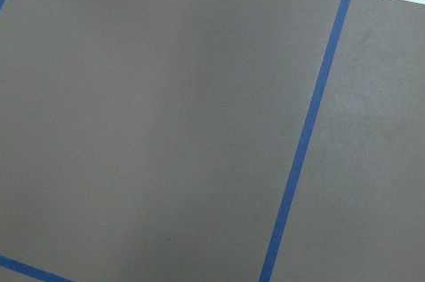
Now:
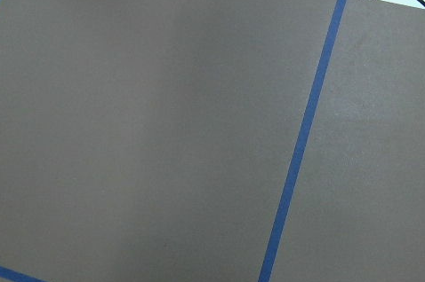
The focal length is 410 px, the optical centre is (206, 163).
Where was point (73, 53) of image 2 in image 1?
[79, 49]
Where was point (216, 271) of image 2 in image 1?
[219, 265]
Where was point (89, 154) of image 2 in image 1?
[94, 149]
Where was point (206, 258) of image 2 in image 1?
[209, 252]
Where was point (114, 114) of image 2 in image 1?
[119, 109]
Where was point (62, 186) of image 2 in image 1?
[68, 180]
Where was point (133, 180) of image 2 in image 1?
[138, 174]
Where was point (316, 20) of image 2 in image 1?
[321, 16]
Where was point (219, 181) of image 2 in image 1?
[222, 176]
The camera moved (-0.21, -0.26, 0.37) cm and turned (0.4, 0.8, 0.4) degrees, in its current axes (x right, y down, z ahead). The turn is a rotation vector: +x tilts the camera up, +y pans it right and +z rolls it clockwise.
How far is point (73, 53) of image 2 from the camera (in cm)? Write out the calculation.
Match in image 1: (79, 49)
Lens distortion: small
With the camera's turn undone = (79, 49) rotated by (-0.4, -0.8, -0.4) degrees = (72, 52)
Shift in x = 72 - 73 = -1 px, too small to triangulate
Depth: about 47.4 cm
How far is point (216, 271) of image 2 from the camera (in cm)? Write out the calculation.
Match in image 1: (219, 265)
Lens distortion: small
With the camera's turn undone = (219, 265) rotated by (-0.4, -0.8, -0.4) degrees = (214, 268)
Shift in y = 268 - 271 = -3 px, too small to triangulate
Depth: about 40.1 cm
